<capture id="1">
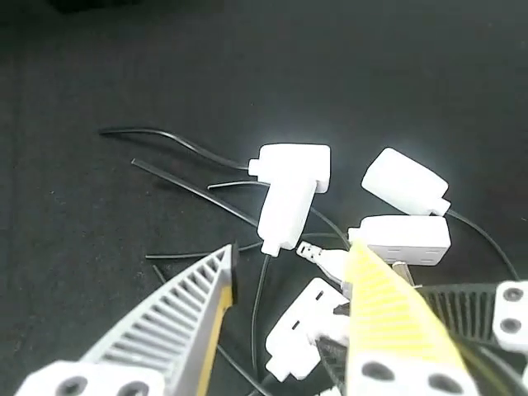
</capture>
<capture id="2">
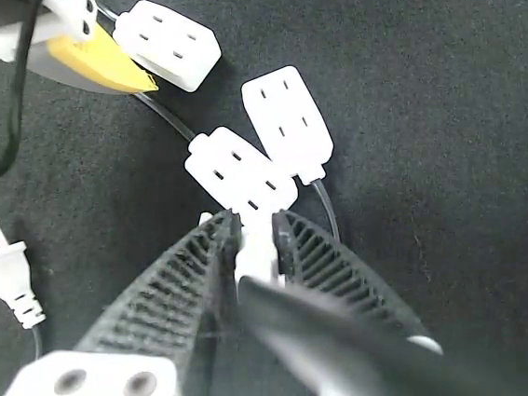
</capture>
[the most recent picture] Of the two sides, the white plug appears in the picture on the left.
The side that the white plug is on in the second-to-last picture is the right.
